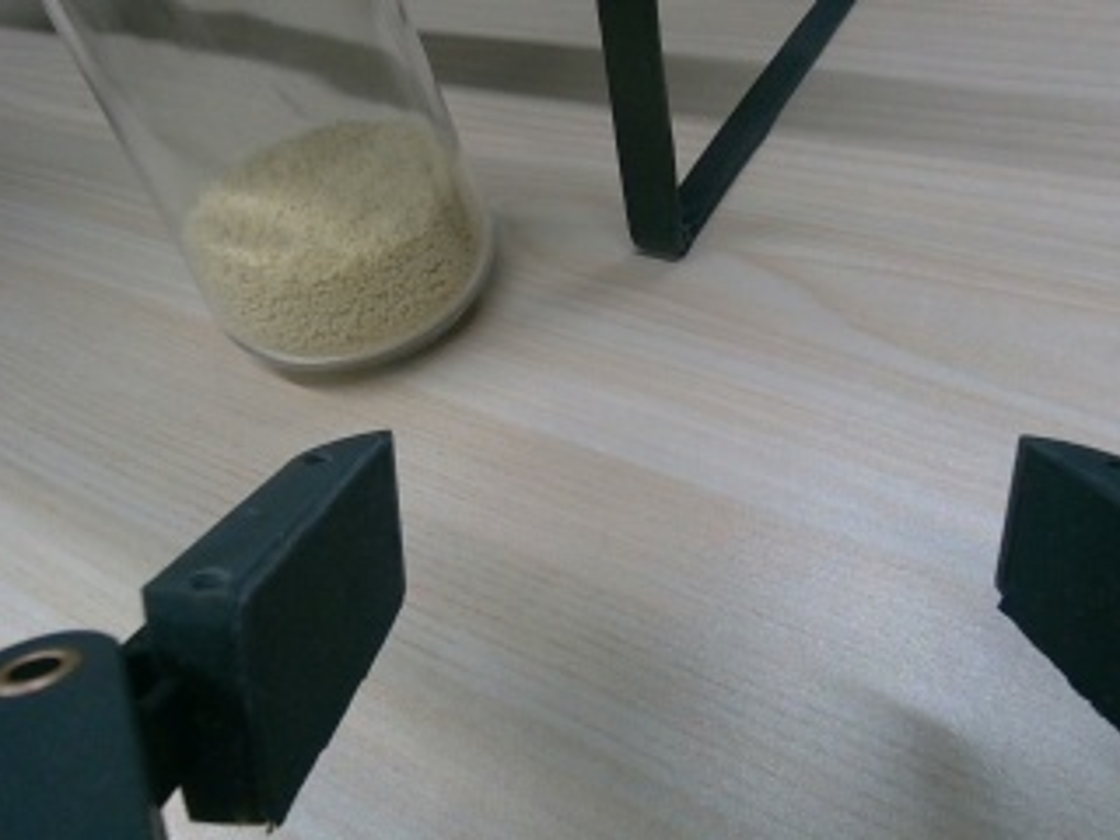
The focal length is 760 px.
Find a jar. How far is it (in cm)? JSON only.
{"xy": [271, 103], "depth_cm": 9.8}
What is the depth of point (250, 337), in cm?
12.3
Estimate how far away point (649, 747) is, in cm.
8.4
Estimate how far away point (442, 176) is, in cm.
11.9
